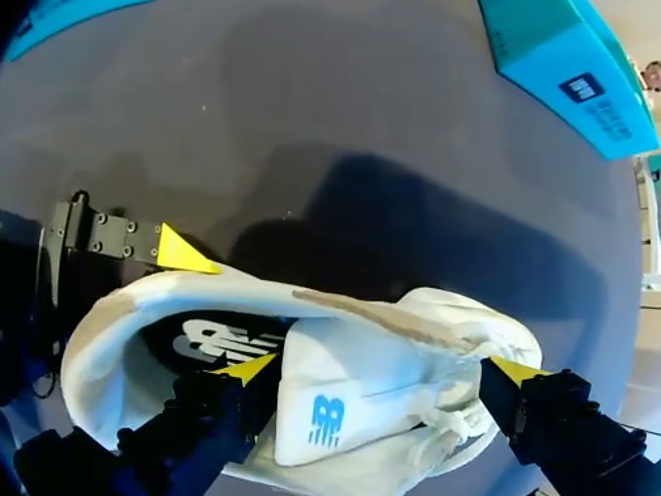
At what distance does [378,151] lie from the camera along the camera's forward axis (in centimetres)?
19.7

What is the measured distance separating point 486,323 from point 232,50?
27.0 centimetres

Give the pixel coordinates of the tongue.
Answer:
[327,414]

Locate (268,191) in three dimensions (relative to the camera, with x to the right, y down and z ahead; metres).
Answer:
(-0.042, -0.037, 0.178)

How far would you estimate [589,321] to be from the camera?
268mm

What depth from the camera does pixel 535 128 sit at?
250 millimetres

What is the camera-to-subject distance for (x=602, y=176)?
30.3 cm

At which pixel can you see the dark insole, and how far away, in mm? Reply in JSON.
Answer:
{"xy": [202, 342], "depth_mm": 125}

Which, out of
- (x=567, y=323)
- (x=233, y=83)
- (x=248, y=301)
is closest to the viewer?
(x=248, y=301)

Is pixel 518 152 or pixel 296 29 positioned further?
pixel 518 152

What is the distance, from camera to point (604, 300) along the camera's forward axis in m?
0.284

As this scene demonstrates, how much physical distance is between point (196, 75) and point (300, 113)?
95 mm

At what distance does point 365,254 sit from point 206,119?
15.3 centimetres

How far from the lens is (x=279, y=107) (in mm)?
181

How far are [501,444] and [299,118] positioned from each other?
1.290 ft

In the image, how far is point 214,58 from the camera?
0.557ft

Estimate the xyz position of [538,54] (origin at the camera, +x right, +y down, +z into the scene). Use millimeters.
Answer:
(214, -225, 183)

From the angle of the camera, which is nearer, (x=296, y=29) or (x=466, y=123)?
(x=296, y=29)

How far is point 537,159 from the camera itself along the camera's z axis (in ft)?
0.806
